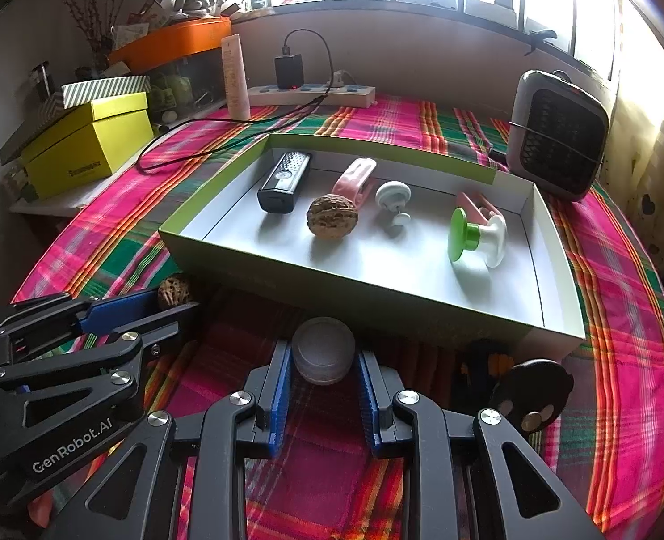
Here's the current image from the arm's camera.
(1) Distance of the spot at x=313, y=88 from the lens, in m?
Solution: 0.41
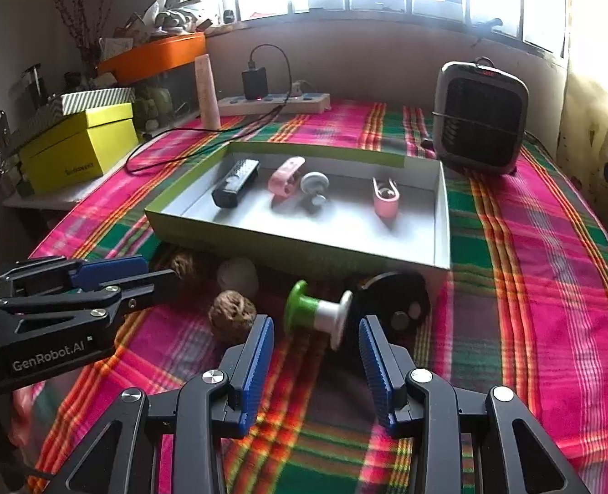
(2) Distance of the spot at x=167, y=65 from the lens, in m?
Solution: 0.46
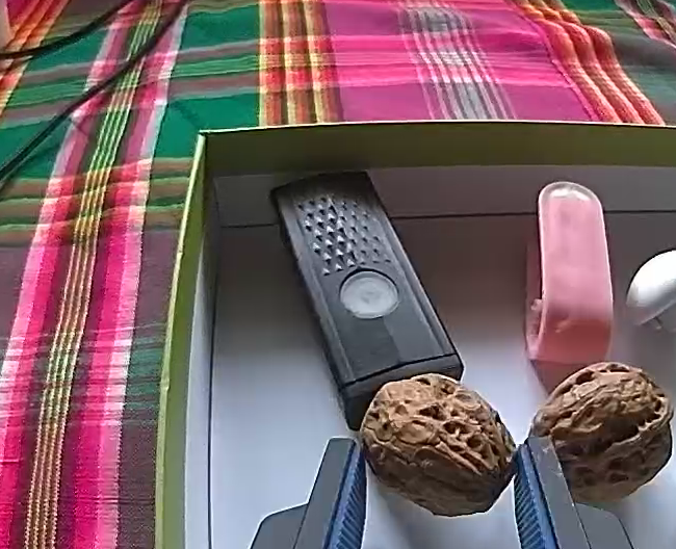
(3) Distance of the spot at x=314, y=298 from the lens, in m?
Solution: 0.14
